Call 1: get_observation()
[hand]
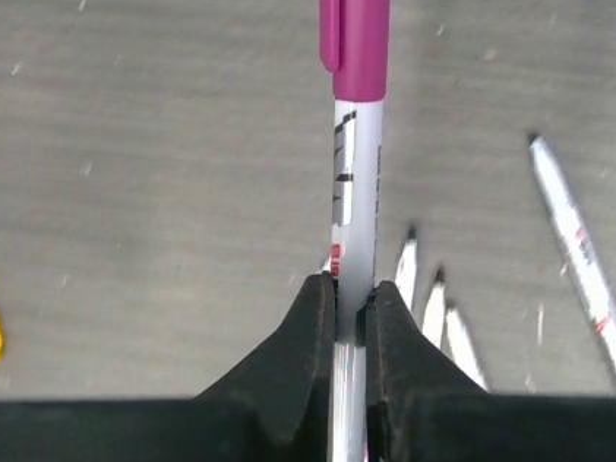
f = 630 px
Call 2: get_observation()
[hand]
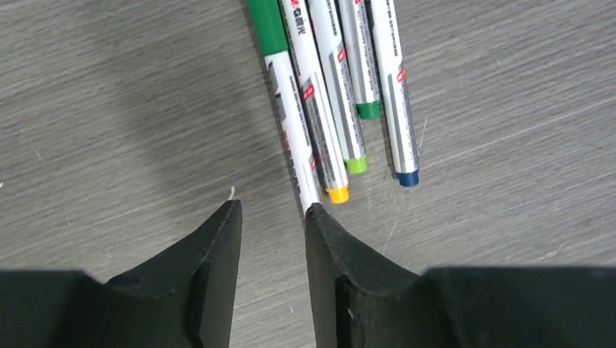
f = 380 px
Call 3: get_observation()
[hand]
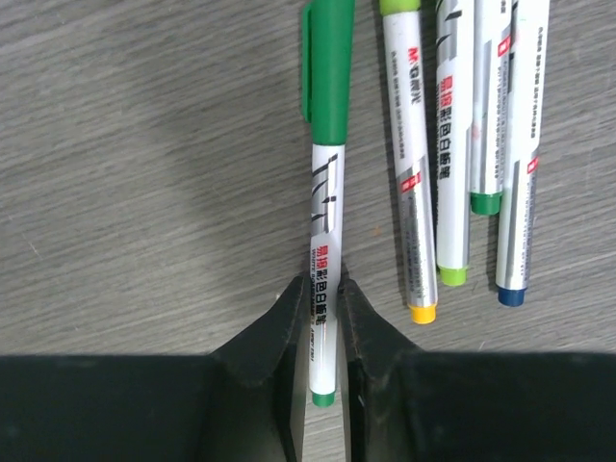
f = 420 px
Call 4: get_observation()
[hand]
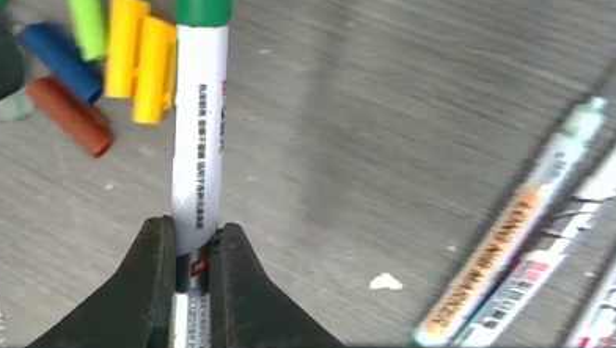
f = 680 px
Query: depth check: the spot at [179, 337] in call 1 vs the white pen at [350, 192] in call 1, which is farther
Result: the spot at [179, 337] in call 1
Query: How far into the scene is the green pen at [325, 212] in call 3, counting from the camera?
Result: 13.0 centimeters
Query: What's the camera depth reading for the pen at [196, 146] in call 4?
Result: 12.8 centimeters
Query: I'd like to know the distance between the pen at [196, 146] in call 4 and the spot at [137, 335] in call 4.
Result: 5.3 centimeters
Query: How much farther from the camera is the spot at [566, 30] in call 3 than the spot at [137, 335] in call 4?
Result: 4.0 centimeters
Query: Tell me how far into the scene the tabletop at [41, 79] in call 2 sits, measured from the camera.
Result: 14.9 centimeters
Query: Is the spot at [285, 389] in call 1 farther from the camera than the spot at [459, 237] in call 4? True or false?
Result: false
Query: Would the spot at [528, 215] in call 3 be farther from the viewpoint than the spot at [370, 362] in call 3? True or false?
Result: true
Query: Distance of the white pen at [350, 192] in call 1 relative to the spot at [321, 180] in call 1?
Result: 13.4 centimeters
